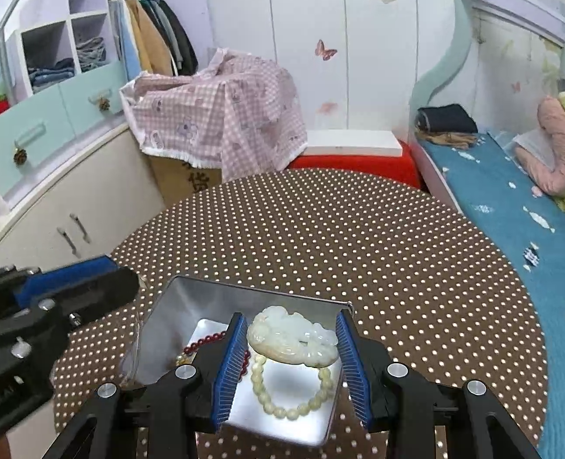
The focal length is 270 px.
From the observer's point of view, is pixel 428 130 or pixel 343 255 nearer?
pixel 343 255

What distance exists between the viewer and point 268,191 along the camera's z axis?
42.4 centimetres

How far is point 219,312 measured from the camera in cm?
22.5

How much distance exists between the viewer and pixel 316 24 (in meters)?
1.173

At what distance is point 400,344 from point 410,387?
163mm

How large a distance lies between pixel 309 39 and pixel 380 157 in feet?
2.564

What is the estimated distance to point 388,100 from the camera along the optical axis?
1386 mm

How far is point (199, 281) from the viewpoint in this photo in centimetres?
20.0

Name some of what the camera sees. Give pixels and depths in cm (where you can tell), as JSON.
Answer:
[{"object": "pale bead bracelet", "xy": [292, 387]}, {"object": "white jade pendant", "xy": [292, 336], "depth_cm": 11.3}, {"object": "metal tin", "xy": [189, 311], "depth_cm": 22.6}, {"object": "red bead string", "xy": [210, 339]}]

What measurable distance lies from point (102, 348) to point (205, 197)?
285 mm

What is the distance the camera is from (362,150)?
1328 mm

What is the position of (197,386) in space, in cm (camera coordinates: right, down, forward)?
(-2.7, 4.8, 7.0)

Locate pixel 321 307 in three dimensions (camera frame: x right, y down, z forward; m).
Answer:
(0.026, 0.052, 0.175)

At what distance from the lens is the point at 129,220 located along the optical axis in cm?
97.4

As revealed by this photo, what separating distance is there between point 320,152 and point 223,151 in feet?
2.092

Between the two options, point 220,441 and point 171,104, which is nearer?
point 220,441

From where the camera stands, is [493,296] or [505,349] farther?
[493,296]

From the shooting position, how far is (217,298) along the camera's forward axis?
0.208 m
